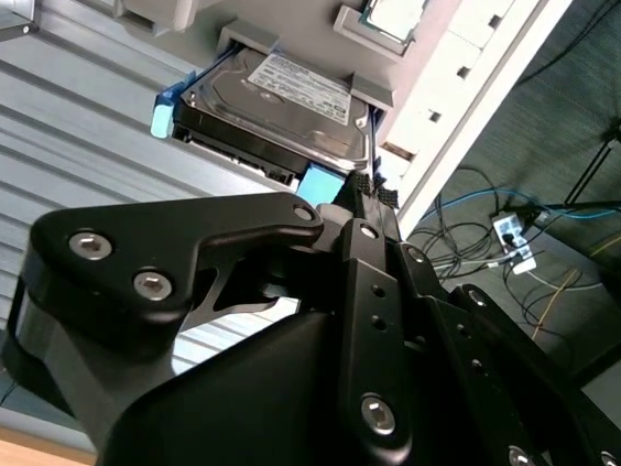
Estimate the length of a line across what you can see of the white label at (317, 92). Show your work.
True span ≈ 6.1 cm
Endpoints: (259, 65), (349, 108)
Apparent span = √((349 − 259)² + (108 − 65)²) = 100 px
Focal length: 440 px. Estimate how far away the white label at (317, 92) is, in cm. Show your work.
Depth = focal length × true span ÷ apparent span = 440 × 6.1 ÷ 100 = 26.8 cm
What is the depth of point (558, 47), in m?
1.076
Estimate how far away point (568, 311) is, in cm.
149.8
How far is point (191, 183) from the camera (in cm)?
39.6
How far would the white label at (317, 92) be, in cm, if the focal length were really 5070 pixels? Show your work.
Depth = focal length × true span ÷ apparent span = 5070 × 6.1 ÷ 100 = 309.3 cm
